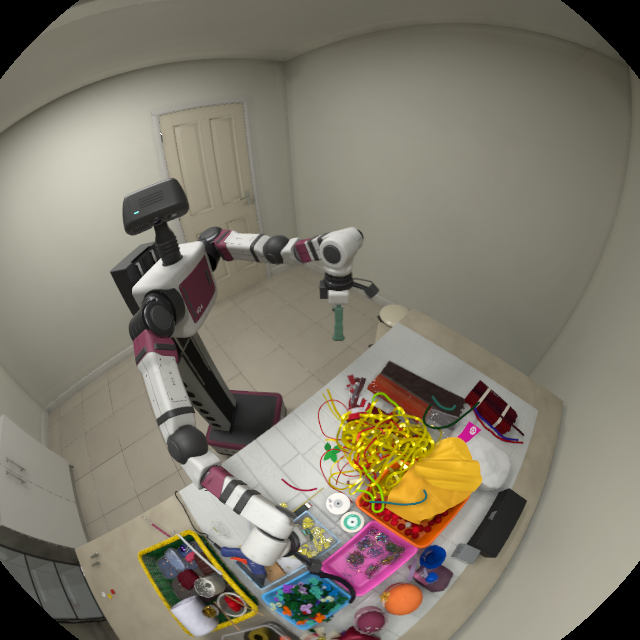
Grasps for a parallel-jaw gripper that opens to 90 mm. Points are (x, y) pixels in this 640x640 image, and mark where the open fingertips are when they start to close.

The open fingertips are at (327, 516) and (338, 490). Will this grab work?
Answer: Yes

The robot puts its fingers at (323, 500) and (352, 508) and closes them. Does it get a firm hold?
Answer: No

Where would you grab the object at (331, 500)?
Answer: [[334, 516], [340, 492]]

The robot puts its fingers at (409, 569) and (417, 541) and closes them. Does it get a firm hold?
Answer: No

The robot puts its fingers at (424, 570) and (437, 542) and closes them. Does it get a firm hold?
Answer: Yes

